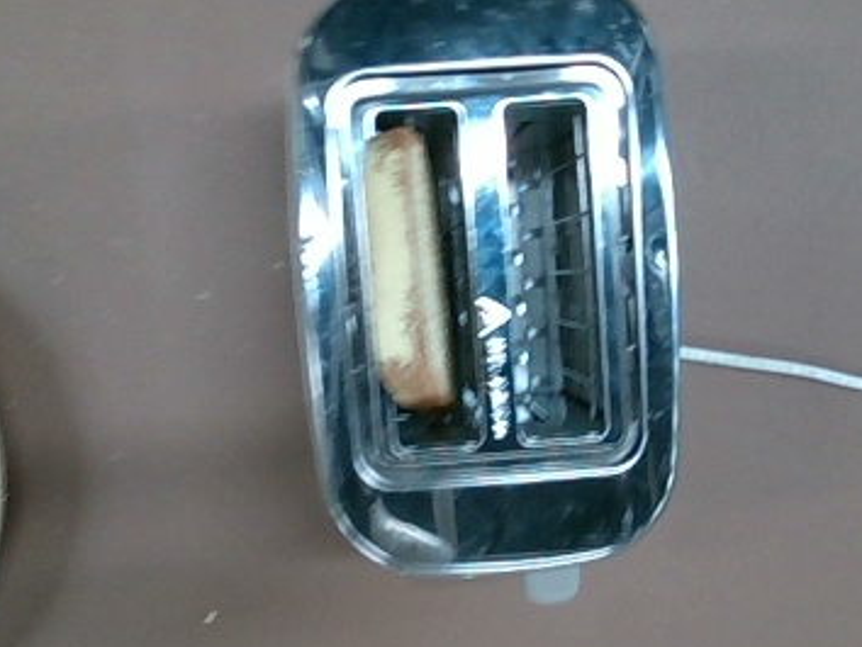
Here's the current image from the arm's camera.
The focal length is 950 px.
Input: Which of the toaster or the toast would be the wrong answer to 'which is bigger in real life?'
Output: the toast
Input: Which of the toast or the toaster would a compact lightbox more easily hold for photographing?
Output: the toast
